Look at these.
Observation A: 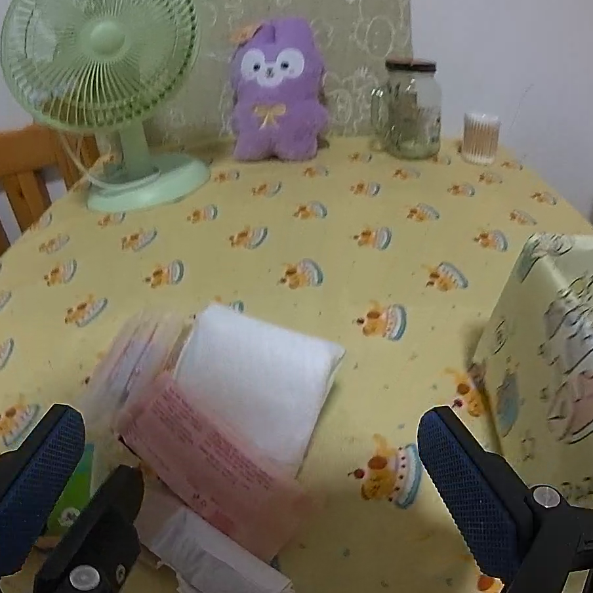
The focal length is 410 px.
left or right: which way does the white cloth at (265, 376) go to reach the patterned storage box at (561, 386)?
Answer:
Right
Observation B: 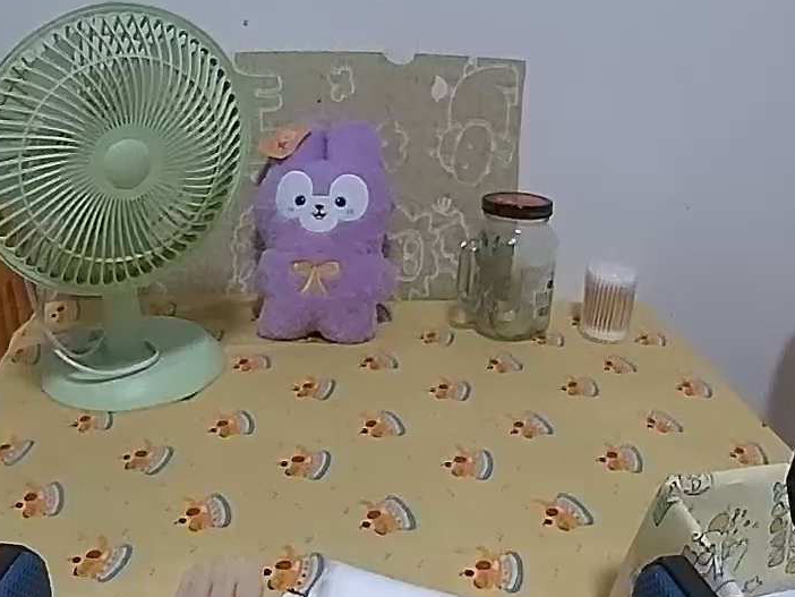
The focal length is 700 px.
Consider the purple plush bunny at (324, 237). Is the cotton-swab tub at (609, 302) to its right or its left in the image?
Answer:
Right
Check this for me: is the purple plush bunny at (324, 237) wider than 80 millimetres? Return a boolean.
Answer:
True
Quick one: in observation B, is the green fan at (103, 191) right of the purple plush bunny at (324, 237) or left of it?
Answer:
Left
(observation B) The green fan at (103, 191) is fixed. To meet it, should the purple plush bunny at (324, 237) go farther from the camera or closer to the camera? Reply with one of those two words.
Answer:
Closer
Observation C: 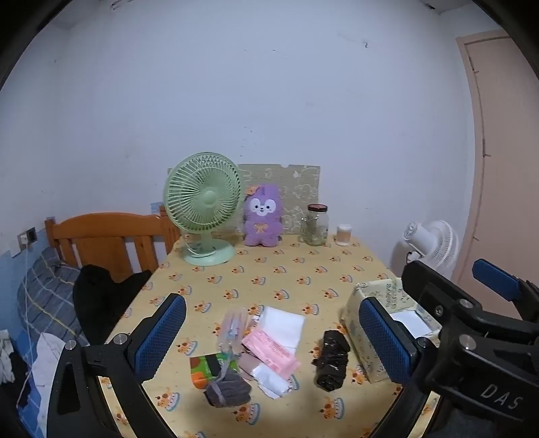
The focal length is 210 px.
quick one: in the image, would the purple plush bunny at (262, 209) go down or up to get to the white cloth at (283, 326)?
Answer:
Down
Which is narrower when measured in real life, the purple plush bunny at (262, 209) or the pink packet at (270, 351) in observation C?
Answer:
The pink packet
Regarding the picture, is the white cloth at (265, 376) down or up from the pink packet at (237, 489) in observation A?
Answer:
Up
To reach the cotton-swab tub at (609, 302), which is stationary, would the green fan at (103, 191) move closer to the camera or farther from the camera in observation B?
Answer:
Farther
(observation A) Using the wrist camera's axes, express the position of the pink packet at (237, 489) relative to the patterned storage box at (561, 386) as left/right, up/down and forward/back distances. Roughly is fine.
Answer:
122 millimetres to the left; 47 millimetres down; 40 millimetres forward
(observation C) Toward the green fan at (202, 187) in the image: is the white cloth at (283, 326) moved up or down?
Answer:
Up
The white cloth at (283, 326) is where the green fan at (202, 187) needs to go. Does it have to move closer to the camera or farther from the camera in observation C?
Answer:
Closer
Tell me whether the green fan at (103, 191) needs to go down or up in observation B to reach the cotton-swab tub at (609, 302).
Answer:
Down
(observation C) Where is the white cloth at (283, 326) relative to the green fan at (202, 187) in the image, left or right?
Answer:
Right
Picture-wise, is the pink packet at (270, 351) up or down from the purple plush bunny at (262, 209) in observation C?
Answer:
Down
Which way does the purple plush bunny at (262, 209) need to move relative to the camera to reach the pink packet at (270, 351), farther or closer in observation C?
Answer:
Closer
